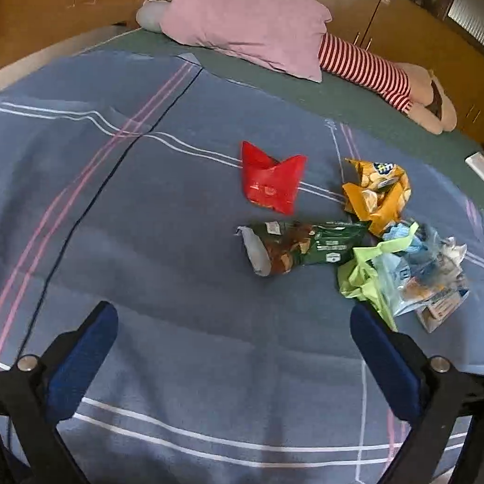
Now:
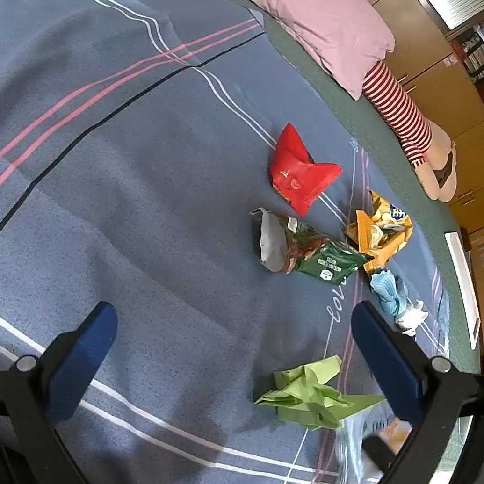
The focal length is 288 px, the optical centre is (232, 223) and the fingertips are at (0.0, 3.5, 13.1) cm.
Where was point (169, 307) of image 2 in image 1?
[183, 338]
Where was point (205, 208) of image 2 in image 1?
[191, 248]
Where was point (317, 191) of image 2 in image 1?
[293, 186]
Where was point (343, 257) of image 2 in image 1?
[341, 235]
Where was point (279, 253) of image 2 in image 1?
[268, 259]
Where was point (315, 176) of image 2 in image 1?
[285, 174]
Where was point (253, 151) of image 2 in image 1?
[222, 179]
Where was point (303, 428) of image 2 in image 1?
[359, 408]
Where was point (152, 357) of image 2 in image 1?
[180, 383]
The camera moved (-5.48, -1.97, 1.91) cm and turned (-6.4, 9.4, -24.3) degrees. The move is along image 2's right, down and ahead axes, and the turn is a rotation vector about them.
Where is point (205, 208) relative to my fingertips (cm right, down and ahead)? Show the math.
Same point in image 1: (191, 248)
Lens distortion: small
With the camera's turn undone = (191, 248) rotated by (6.4, -9.4, 24.3) degrees = (142, 187)
Disparity in x = 142 - 205 = -63 px
Pixels from centre = 142 - 232 = -90 px
Depth = (focal length * move right - pixels from centre * move ahead) / disparity = (288 * (-5.48) - (-90) * 1.91) / (-63) = (-1578.24 - (-171.9)) / (-63) = -1406.34 / (-63) = 22.3 cm
Right of the camera = (x - centre x) * depth / focal length = (205 - 232) * 22.3 / 288 = -2.1 cm
Down from the camera = (y - centre y) * depth / focal length = (208 - 223) * 22.3 / 288 = -1.2 cm
From the fingertips = (right, down, depth) - fingertips = (-2.1, -1.2, 22.3) - (0.0, 3.5, 13.1) = (-2.1, -4.7, 9.2) cm
Is that point where the fingertips would close? no
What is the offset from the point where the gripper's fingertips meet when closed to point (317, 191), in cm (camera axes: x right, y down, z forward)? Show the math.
Same point in image 1: (293, 186)
Lens distortion: small
With the camera's turn undone = (293, 186) rotated by (6.4, -9.4, 24.3) degrees = (263, 174)
Disparity in x = 263 - 317 = -54 px
Pixels from centre = 263 - 232 = 31 px
Depth = (focal length * move right - pixels from centre * move ahead) / disparity = (288 * (-5.48) - 31 * 1.91) / (-54) = (-1578.24 - 59.21) / (-54) = -1637.45 / (-54) = 30.3 cm
Right of the camera: about 9.3 cm
Down from the camera: about -3.6 cm
From the fingertips = (right, down, depth) - fingertips = (9.3, -3.6, 30.3) - (0.0, 3.5, 13.1) = (9.3, -7.1, 17.2) cm
Is that point where the fingertips would close? no
